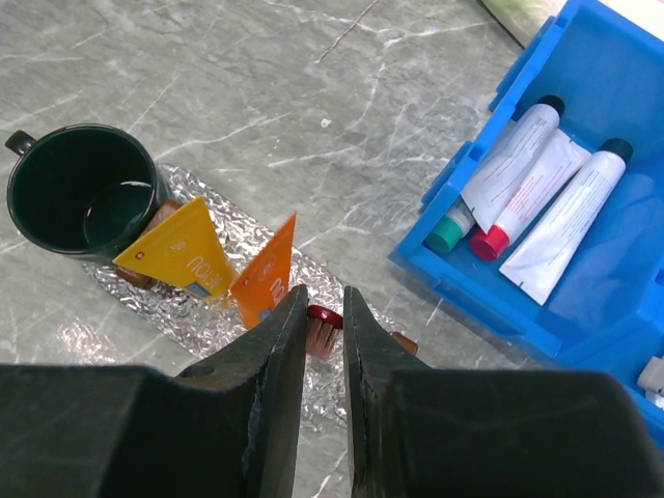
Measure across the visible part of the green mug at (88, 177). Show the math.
True span: about 9.1 cm
Edges: (87, 124), (90, 260)
Span in the image = sqrt((90 - 87)^2 + (260 - 124)^2) = 136 px
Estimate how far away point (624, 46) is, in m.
0.311
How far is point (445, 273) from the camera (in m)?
0.301
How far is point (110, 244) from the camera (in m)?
0.250
